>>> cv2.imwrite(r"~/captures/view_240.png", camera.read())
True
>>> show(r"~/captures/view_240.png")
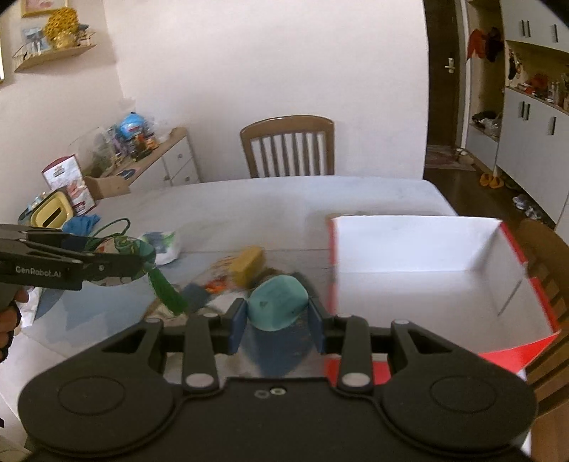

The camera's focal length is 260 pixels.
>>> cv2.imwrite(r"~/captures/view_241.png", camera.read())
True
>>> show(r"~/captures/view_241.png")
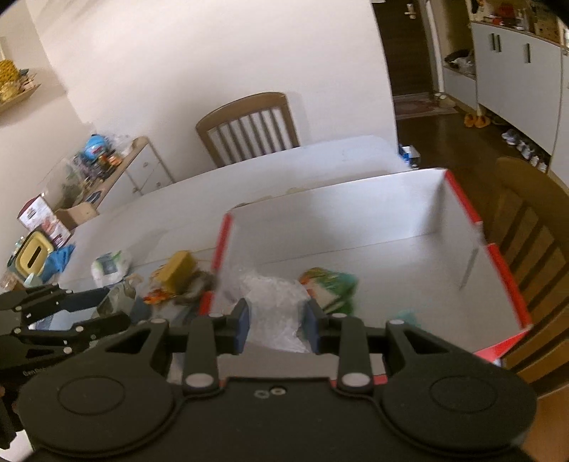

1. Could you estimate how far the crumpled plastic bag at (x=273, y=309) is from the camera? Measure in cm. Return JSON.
{"answer_cm": 13.6}
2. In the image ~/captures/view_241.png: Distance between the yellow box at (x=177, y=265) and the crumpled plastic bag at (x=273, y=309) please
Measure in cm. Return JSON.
{"answer_cm": 32.3}
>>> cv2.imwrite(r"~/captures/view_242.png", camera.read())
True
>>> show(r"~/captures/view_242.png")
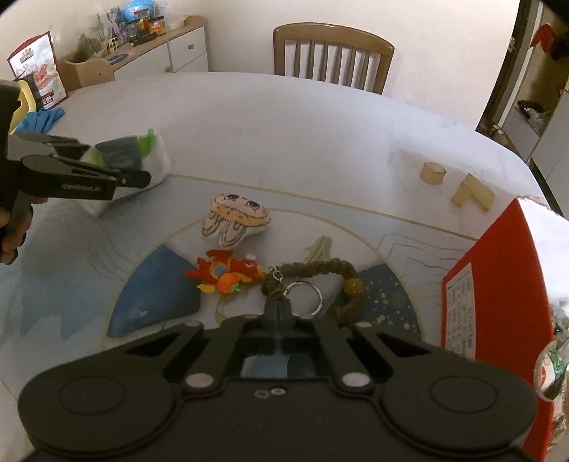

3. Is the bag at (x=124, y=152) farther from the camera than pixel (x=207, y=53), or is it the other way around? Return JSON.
{"answer": "pixel (x=207, y=53)"}
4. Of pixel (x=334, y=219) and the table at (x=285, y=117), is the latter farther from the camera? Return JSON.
{"answer": true}
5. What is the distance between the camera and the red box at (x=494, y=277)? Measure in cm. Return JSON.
{"answer_cm": 12.6}
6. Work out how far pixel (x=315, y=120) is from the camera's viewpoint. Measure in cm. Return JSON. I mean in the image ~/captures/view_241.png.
{"answer_cm": 122.7}
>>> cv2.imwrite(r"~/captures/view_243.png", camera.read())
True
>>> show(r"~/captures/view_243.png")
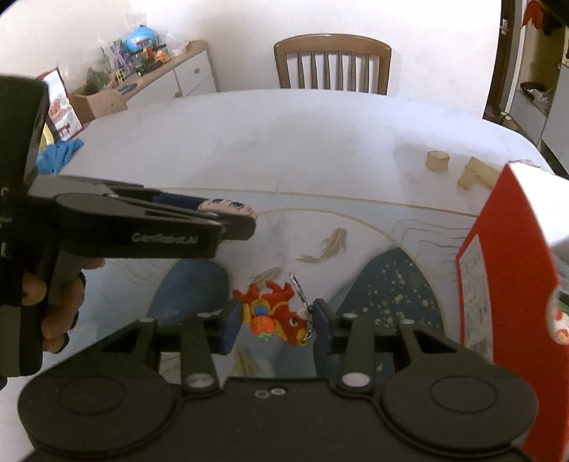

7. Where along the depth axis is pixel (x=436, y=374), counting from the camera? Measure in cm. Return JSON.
{"answer_cm": 5.3}
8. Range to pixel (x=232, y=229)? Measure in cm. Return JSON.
{"answer_cm": 16.9}
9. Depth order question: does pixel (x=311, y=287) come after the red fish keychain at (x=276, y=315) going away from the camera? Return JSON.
{"answer": true}
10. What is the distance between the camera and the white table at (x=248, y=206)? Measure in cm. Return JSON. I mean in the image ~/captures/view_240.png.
{"answer_cm": 62.7}
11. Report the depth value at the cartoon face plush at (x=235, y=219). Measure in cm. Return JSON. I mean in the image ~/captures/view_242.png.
{"answer_cm": 19.9}
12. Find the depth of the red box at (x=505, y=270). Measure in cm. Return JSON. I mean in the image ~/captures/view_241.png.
{"answer_cm": 15.9}
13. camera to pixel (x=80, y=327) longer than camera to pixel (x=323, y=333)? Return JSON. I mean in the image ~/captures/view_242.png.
{"answer": true}
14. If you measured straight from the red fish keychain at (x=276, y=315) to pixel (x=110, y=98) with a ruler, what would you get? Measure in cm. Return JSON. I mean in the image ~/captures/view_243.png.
{"answer_cm": 77.6}
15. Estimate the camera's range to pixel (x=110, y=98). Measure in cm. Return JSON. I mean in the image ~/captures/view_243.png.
{"answer_cm": 55.6}
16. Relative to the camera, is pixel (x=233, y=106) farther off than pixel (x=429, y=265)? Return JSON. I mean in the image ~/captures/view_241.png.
{"answer": true}
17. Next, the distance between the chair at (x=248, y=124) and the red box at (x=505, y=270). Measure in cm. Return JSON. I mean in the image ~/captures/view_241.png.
{"answer_cm": 125.2}
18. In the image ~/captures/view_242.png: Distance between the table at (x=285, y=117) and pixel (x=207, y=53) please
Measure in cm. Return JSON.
{"answer_cm": 98.4}
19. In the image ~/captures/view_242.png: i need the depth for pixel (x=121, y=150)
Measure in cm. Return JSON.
{"answer_cm": 22.5}
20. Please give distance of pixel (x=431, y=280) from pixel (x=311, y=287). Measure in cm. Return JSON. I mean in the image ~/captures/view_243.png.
{"answer_cm": 10.4}
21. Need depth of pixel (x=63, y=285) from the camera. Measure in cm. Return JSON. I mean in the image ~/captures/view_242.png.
{"answer_cm": 19.0}
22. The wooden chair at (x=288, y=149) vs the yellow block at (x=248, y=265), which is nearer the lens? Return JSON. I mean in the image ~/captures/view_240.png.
{"answer": "yellow block"}
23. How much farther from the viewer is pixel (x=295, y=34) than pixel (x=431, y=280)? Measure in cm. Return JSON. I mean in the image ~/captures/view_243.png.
{"answer_cm": 64.2}
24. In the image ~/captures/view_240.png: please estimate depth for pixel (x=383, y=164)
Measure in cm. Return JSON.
{"answer_cm": 132.7}
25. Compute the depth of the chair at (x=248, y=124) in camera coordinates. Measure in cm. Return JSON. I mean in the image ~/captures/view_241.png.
{"answer_cm": 120.3}
